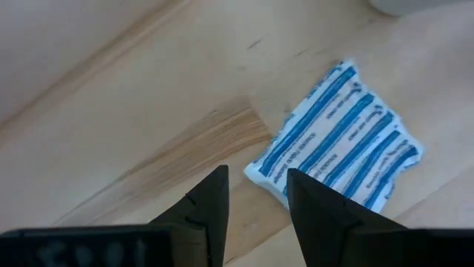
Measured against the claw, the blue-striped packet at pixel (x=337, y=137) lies right.
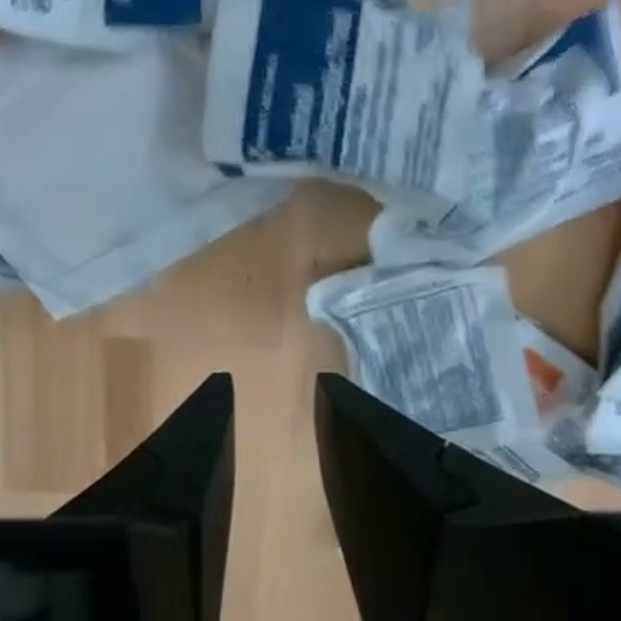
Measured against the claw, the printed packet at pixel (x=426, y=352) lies right.
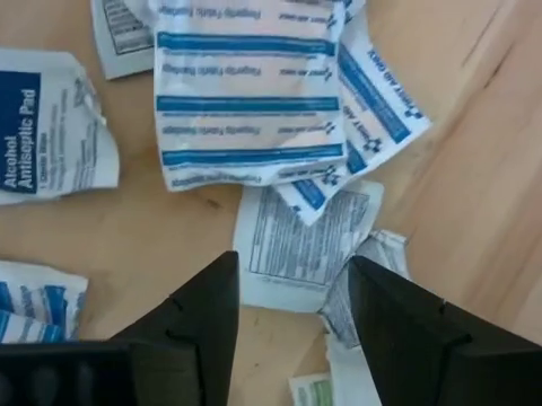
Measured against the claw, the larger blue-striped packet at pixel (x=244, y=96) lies left.
